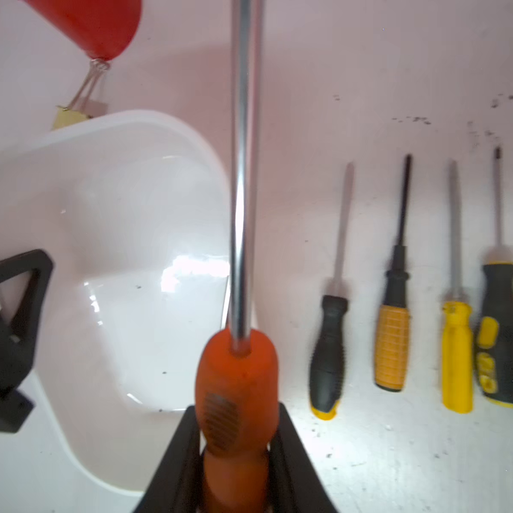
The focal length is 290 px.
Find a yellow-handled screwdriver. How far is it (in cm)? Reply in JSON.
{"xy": [456, 339], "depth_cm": 19.4}
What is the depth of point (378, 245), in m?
0.23
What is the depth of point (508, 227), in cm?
19.9
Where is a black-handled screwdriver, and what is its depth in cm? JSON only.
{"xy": [502, 358], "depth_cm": 17.9}
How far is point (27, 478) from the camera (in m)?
0.35
